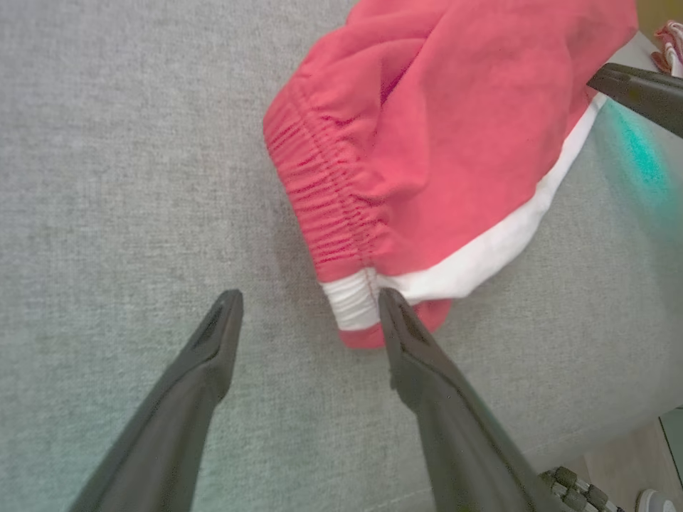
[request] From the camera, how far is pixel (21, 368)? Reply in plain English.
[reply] Pixel (21, 368) is at a depth of 8.5 cm.
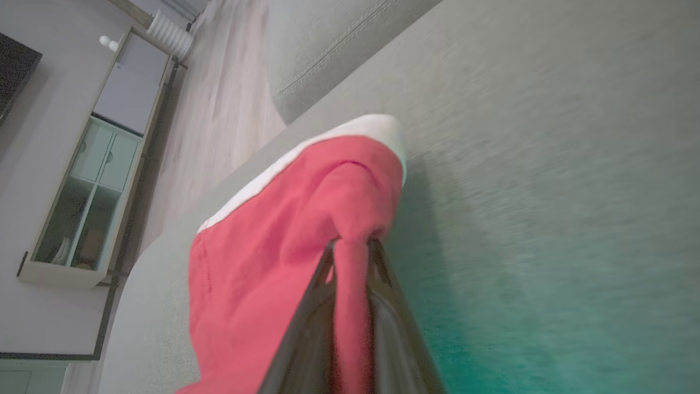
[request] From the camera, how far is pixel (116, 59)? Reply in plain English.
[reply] Pixel (116, 59) is at a depth of 217.4 cm.
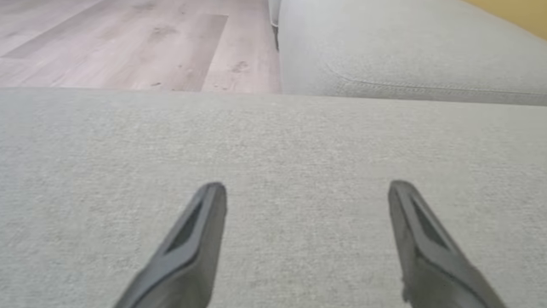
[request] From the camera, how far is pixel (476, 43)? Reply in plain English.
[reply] Pixel (476, 43) is at a depth of 71.4 cm.
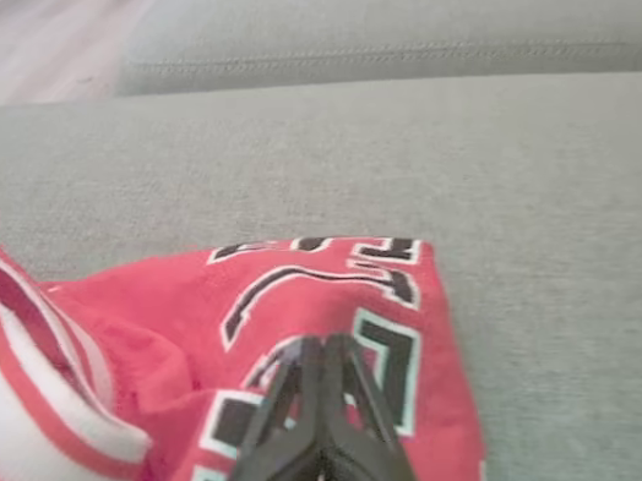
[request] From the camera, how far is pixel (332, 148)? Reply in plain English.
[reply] Pixel (332, 148) is at a depth of 29.6 cm.
